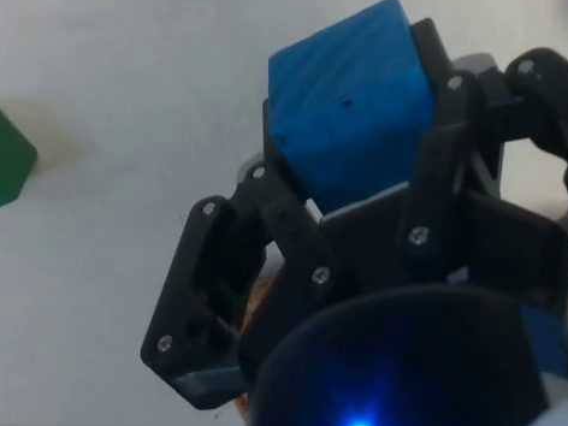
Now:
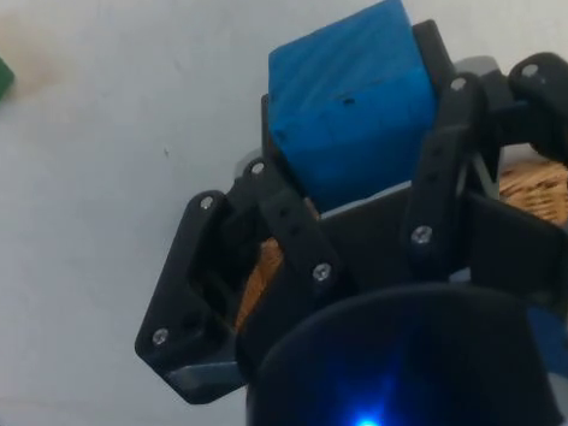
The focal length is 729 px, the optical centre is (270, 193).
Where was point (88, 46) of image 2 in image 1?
[111, 128]
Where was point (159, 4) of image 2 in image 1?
[182, 94]
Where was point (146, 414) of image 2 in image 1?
out of view
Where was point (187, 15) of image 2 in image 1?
[208, 104]
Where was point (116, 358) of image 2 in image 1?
[118, 399]
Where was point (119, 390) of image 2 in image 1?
out of view
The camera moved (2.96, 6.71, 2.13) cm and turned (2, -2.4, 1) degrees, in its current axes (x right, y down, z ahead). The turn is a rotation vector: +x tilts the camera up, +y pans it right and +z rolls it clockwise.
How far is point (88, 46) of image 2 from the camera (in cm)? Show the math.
Same point in image 1: (111, 128)
Lens distortion: small
With the camera's turn undone = (111, 128) rotated by (-2, 2.4, -1) degrees = (142, 156)
Disparity in y = 156 - 46 = 110 px
Pixels from centre = 156 - 193 = -37 px
Depth = (focal length · move down - pixels from centre · move ahead) / disparity = (729 · 6.71 - (-37) · 2.13) / 110 = (4891.59 - (-78.81)) / 110 = 4970.4 / 110 = 45.2 cm
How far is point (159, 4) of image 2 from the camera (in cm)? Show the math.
Same point in image 1: (182, 94)
Lens distortion: small
With the camera's turn undone = (182, 94) rotated by (-2, 2.4, -1) degrees = (212, 121)
Disparity in y = 121 - 4 = 117 px
Pixels from centre = 121 - 193 = -72 px
Depth = (focal length · move down - pixels from centre · move ahead) / disparity = (729 · 6.71 - (-72) · 2.13) / 117 = (4891.59 - (-153.36)) / 117 = 5044.95 / 117 = 43.1 cm
